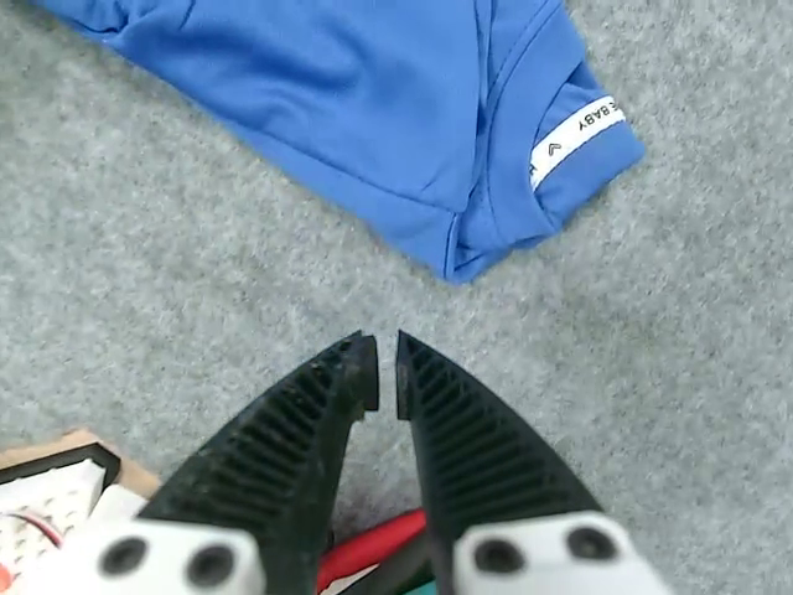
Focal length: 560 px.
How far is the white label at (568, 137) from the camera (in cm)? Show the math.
Real span ≈ 1.1 cm
Edge pixels: (559, 126), (577, 149)
Span in the image = √((577 − 559)² + (149 − 126)²) = 29 px
Depth = focal length × real span / span in the image = 560 × 1.1 / 29 = 21.2 cm
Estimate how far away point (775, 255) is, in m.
0.262
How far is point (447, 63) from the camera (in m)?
0.195
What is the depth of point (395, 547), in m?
0.267
